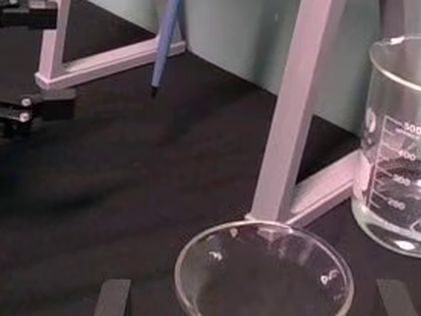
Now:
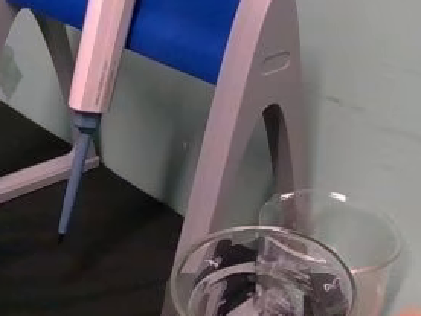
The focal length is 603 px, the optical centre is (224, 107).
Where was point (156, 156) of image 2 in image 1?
[245, 33]
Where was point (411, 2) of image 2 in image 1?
out of view
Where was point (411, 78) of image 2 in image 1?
out of view
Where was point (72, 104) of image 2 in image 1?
out of view
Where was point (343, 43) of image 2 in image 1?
out of view
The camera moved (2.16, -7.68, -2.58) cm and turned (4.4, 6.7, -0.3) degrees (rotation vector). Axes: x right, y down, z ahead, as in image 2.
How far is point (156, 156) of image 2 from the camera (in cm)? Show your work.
Same point in image 1: (245, 33)
Lens distortion: small
With the camera's turn undone = (245, 33) rotated by (-4.4, -6.7, 0.3) degrees = (175, 79)
Shift in y = 79 - 156 = -77 px
Pixels from centre = 79 - 107 = -28 px
Depth = (focal length * move down - pixels from centre * move ahead) / shift = (603 * (-7.68) - (-28) * (-2.58)) / (-77) = (-4631.04 - 72.24) / (-77) = -4703.28 / (-77) = 61.1 cm
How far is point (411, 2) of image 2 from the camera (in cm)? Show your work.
Same point in image 1: out of view, so can't triangulate
Depth by eye ≈ 38.7 cm
